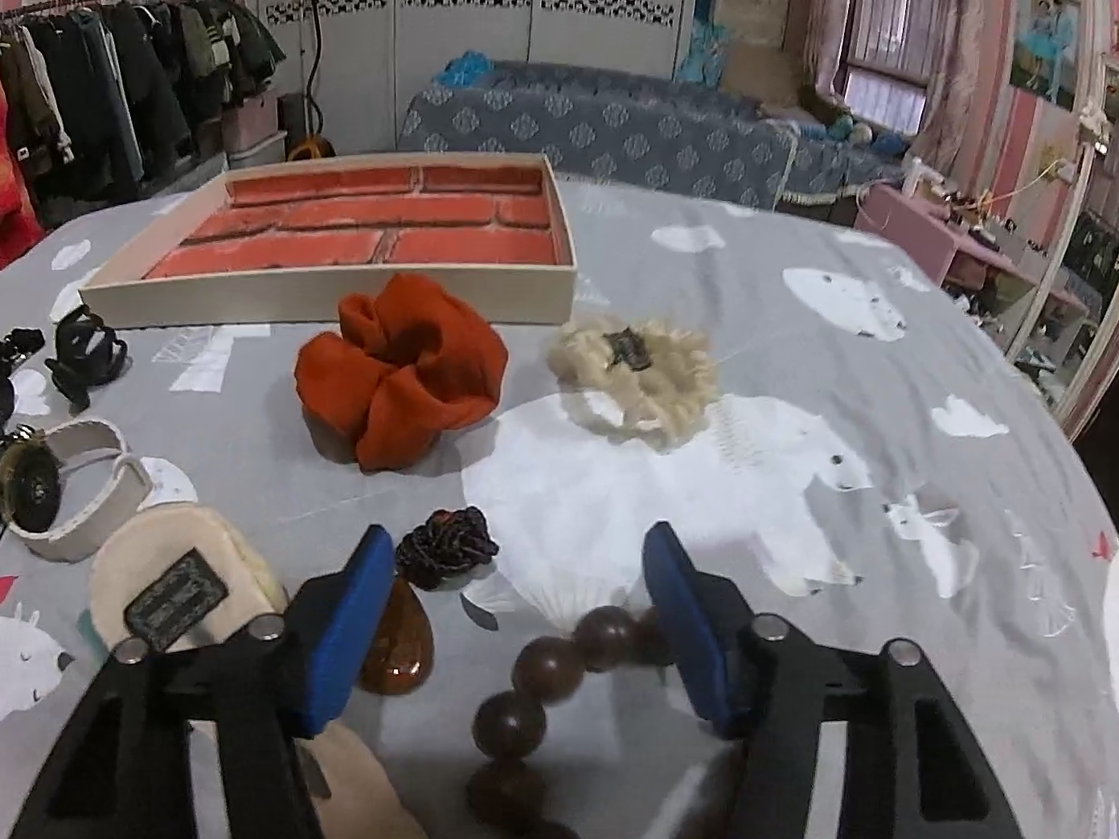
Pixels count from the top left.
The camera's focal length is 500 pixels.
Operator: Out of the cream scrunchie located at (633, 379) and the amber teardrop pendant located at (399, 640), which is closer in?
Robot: The amber teardrop pendant
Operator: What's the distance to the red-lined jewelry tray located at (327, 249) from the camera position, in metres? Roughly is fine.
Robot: ~0.33 m
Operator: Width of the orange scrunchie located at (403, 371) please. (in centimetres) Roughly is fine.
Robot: ~7 cm
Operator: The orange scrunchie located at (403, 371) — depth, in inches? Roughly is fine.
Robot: ~7 in
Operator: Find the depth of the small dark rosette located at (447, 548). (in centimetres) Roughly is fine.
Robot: ~15 cm
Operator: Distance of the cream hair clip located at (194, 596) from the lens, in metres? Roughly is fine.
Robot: ~0.11 m
